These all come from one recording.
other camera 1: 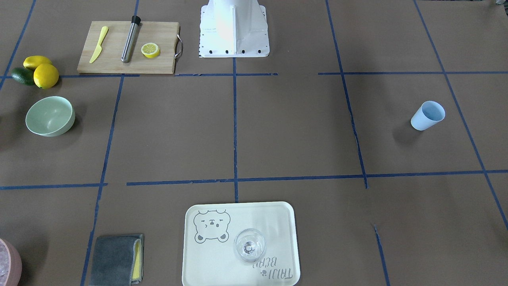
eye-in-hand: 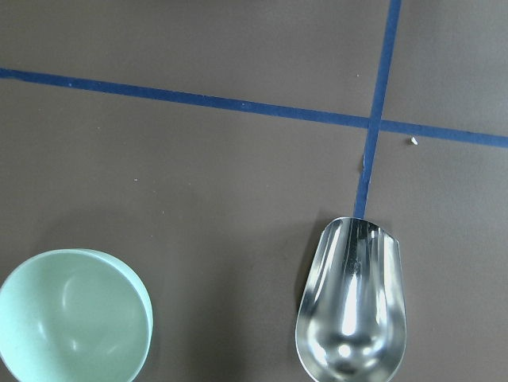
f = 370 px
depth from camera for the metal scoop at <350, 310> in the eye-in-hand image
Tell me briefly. It's roughly 328 millimeters from the lens.
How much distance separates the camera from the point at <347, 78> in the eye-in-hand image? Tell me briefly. Around 336 millimeters.
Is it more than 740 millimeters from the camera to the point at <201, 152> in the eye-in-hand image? nope
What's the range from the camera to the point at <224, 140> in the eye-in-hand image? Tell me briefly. Its depth is about 344 millimeters.
